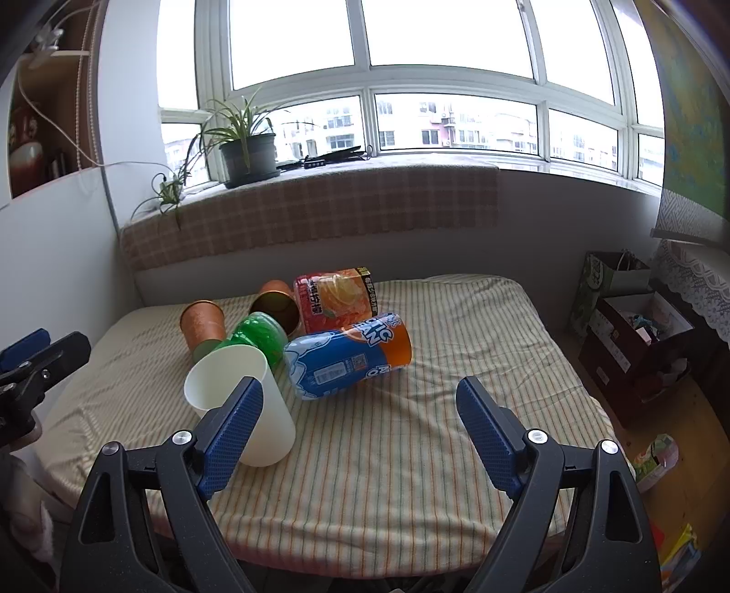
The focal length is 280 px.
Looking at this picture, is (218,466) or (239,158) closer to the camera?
(218,466)

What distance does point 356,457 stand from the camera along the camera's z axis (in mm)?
222

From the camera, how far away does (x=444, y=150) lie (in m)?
1.11

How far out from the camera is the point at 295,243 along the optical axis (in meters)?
0.56

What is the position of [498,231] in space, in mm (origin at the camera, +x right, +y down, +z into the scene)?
(296, -151, 531)

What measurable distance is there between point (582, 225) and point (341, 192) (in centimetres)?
58.3

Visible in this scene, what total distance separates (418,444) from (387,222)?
0.42 meters

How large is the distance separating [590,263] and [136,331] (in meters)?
1.06

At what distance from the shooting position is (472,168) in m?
0.47

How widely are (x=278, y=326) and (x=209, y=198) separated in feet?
1.27

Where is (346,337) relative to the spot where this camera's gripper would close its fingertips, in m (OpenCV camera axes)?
(-0.014, -0.003, 0.144)

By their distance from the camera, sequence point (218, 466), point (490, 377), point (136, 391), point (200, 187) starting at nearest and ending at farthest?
point (218, 466)
point (490, 377)
point (136, 391)
point (200, 187)

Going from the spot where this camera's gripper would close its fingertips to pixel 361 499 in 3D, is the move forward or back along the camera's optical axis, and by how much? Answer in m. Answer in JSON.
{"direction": "forward", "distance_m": 0.057}

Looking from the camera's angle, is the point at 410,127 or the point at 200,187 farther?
the point at 410,127

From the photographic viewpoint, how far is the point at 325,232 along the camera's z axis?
1.796 ft

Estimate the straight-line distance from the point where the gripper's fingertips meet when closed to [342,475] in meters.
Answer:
0.14

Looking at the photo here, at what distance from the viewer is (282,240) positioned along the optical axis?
555 mm

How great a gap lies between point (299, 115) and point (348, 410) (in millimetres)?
1282

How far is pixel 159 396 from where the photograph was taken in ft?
0.96

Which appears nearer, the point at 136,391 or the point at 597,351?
the point at 136,391

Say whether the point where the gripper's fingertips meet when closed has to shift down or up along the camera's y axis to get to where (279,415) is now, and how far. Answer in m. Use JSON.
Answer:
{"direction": "down", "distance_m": 0.056}

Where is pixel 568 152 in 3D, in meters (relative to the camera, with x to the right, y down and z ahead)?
(1.146, -0.828, 1.048)

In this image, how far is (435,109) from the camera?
1029 mm

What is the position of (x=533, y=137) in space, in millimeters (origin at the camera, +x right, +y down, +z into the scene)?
(885, -845, 1043)

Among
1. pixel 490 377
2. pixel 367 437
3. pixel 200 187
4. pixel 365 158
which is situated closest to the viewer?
pixel 367 437

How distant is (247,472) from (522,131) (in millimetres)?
1599

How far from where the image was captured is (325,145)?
3.756 ft
